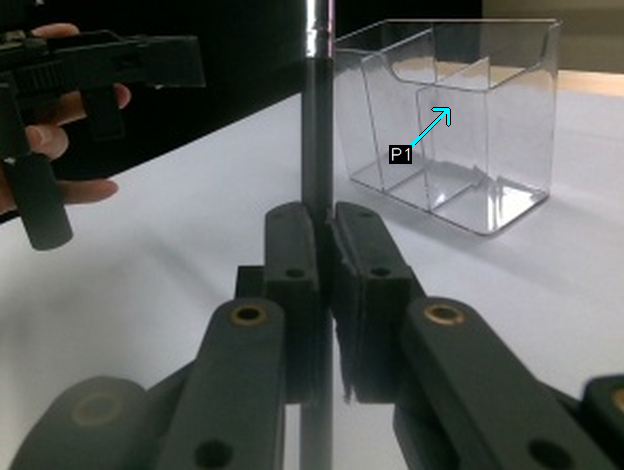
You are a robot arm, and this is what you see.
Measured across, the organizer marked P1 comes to 12.4 centimetres.
